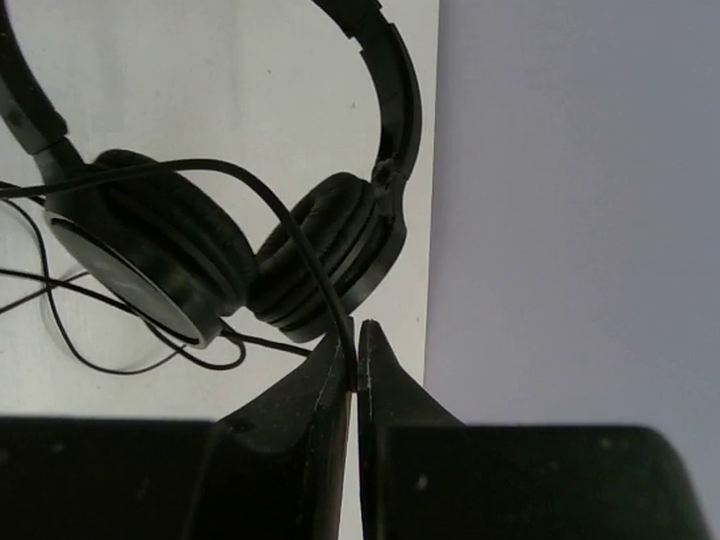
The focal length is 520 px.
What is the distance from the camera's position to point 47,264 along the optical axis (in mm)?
334

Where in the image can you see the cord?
[306,255]

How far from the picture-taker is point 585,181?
0.574 metres

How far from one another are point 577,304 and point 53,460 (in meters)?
0.633

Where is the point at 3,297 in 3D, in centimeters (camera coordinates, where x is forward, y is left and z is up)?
(31.8, 21.7, -1.7)

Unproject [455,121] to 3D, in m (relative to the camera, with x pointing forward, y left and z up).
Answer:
(0.667, -0.125, 0.194)

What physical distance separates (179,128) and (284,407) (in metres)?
0.361

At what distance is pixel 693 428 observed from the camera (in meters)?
0.540

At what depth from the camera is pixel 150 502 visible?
31 mm

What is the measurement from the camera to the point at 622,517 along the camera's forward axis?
29 millimetres

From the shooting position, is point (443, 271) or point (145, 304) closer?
point (145, 304)

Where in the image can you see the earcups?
(154, 239)

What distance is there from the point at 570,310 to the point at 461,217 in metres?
0.183

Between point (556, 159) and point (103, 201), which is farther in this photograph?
point (556, 159)

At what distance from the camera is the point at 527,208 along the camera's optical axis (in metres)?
0.623

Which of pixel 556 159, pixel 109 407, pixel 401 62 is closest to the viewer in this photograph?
pixel 401 62

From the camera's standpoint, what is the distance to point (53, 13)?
0.317 metres

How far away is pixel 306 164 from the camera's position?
503mm

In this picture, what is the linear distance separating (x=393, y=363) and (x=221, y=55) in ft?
1.256
